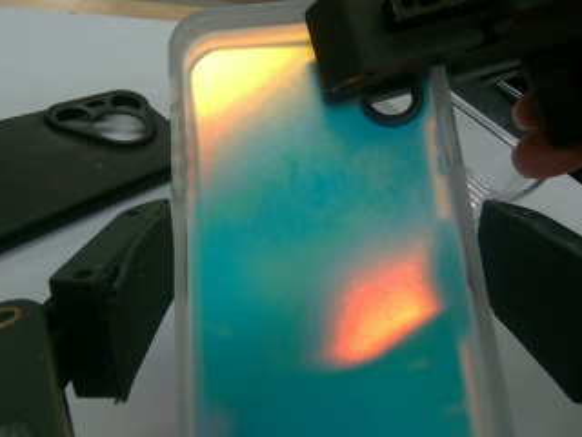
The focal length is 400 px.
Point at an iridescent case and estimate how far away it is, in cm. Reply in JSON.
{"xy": [335, 328], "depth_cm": 7.9}
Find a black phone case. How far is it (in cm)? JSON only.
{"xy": [6, 177], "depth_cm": 18.3}
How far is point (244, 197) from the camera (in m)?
0.088
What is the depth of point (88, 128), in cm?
22.0
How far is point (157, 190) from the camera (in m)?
0.220
